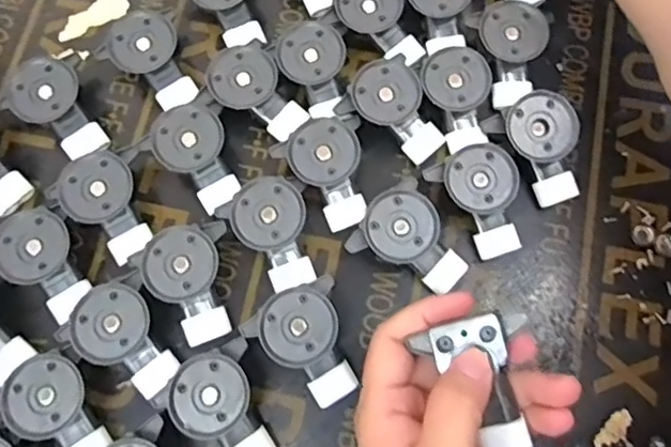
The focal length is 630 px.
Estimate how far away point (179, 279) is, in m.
0.358
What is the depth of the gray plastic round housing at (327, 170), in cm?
38.9
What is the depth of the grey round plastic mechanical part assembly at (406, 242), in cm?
37.7
